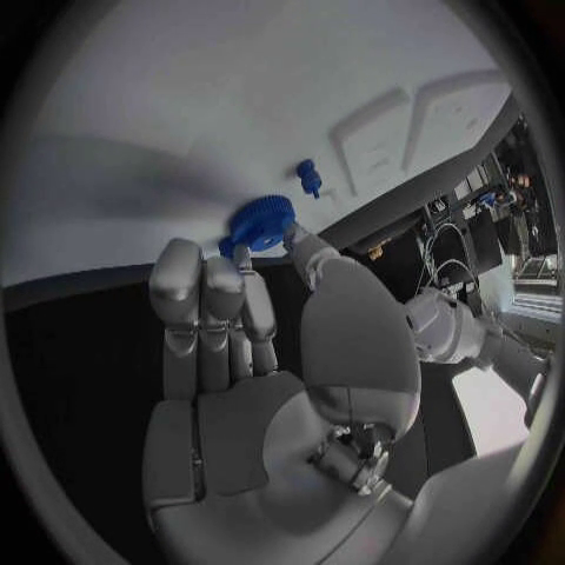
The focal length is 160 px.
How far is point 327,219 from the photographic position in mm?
216

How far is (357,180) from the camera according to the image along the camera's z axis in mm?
127

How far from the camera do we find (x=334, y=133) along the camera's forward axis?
7.6 centimetres

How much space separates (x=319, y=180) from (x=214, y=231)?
0.300ft

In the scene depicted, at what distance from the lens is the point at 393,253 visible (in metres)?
2.114

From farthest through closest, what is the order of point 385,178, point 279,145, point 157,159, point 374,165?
point 385,178, point 374,165, point 279,145, point 157,159

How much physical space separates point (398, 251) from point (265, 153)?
9.161ft

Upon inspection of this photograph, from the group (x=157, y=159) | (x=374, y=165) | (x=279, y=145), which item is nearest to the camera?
(x=157, y=159)

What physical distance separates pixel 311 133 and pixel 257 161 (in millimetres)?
34

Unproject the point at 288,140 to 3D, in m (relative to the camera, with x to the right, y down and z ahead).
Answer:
(0.006, -0.063, 0.074)

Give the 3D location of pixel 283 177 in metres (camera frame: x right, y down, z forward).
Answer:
(0.004, -0.059, 0.102)

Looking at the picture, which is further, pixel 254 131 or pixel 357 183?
pixel 357 183

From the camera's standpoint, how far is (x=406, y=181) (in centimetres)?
18.5

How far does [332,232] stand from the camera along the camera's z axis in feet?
1.054

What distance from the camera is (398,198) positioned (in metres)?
0.248

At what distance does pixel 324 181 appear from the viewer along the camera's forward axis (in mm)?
124

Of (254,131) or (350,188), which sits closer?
(254,131)

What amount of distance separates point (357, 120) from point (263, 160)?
0.059m

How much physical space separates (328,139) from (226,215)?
8.6cm

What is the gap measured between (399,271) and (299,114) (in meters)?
2.809

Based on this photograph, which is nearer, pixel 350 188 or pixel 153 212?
pixel 153 212

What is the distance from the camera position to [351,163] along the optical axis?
0.324ft

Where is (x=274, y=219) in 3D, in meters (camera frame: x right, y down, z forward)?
(-0.002, -0.040, 0.121)
